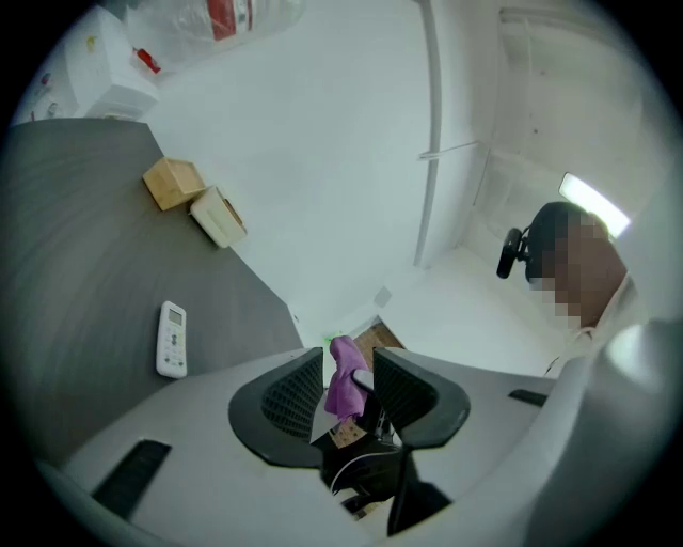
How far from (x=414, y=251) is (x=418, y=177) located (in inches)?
32.15

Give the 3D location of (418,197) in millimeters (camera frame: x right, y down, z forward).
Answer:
(576, -574, 1123)

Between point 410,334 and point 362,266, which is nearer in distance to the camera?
point 362,266

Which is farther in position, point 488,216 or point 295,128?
point 488,216

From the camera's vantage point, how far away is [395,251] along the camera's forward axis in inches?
56.23

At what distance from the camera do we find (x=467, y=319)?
1.556 meters

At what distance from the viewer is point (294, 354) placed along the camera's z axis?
9.8cm

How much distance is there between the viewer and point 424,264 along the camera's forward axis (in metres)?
1.838

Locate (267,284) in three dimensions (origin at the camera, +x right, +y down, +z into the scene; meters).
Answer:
(-0.468, 0.083, 0.922)

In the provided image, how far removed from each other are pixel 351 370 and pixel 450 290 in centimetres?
200.3

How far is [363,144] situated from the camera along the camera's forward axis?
67.3 centimetres

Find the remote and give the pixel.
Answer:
(172, 340)

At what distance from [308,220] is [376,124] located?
600mm

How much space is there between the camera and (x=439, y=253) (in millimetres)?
1891

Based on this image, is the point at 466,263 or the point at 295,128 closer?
the point at 295,128

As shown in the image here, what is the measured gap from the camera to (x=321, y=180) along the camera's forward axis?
702 mm

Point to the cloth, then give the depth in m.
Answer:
[345,375], 0.254 m

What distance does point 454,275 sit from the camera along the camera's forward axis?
1878mm

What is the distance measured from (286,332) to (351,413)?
676mm
